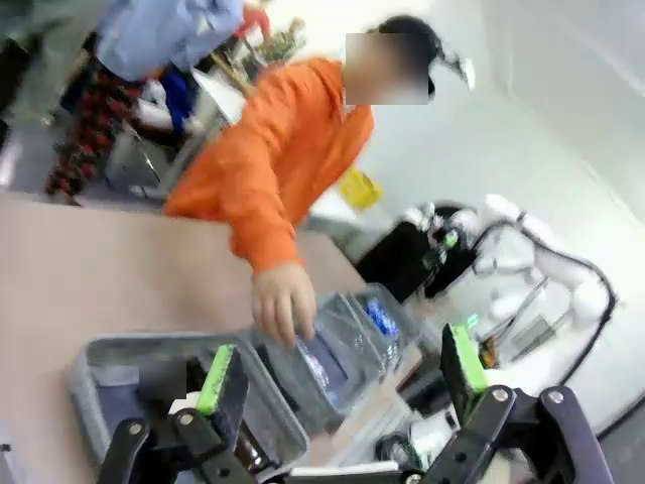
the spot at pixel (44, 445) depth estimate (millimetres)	275
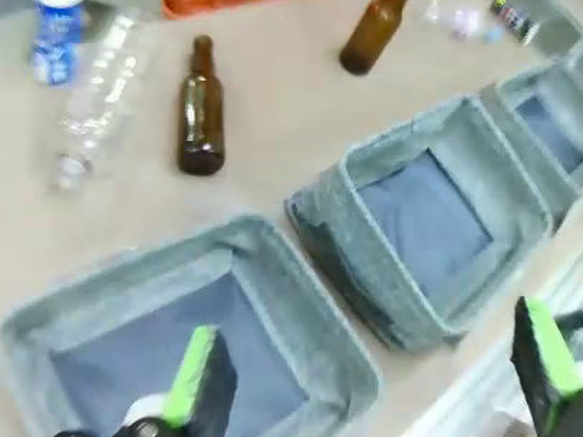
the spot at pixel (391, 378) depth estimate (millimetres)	545
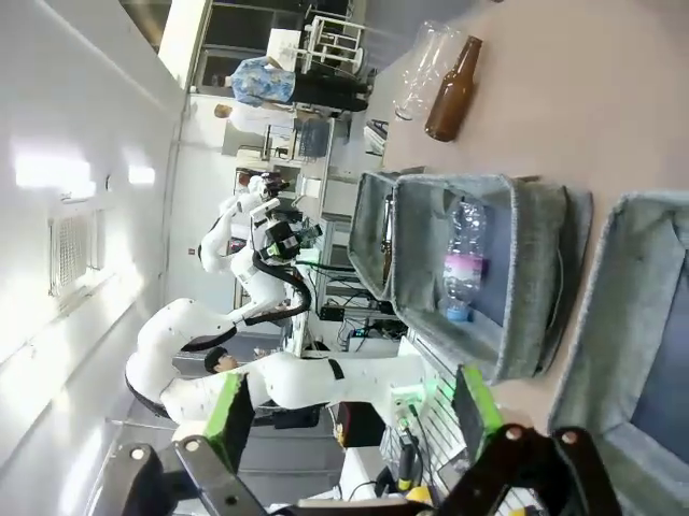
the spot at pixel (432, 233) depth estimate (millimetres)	617
